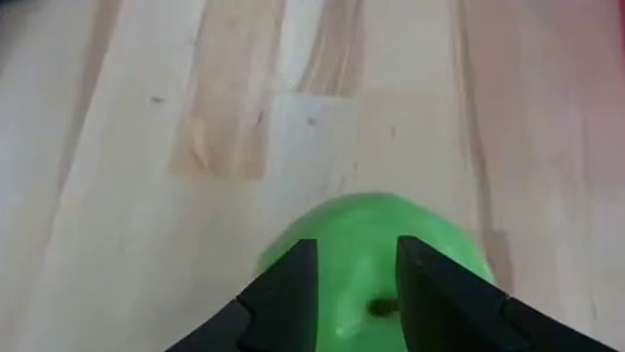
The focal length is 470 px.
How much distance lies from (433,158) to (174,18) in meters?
0.153

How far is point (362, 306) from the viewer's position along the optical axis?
0.126m

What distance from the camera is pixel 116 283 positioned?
0.626 ft

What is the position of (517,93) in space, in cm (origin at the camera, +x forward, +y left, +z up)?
(24.0, -10.5, 4.2)

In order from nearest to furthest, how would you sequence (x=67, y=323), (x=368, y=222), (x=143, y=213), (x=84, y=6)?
1. (x=368, y=222)
2. (x=67, y=323)
3. (x=143, y=213)
4. (x=84, y=6)

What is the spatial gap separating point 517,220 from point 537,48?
0.341 ft

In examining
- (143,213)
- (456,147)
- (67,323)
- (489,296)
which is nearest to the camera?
(489,296)

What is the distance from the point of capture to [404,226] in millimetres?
133

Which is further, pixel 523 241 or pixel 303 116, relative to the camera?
pixel 303 116

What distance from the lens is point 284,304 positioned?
0.238 ft

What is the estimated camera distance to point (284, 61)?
0.242 m

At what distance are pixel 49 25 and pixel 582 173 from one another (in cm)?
27.7

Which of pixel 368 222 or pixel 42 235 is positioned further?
pixel 42 235

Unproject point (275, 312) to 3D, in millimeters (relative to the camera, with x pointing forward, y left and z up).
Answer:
(70, 5, -20)

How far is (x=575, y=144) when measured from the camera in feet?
0.750

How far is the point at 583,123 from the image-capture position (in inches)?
9.21

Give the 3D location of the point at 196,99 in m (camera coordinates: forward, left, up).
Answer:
(0.230, 0.056, 0.037)

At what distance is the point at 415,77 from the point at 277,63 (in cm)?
7.1

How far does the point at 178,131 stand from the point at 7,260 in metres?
0.088

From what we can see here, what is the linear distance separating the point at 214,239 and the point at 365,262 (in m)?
0.091

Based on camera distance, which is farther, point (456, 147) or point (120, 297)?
point (456, 147)

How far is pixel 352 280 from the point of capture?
126mm

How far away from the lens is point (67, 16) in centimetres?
24.8
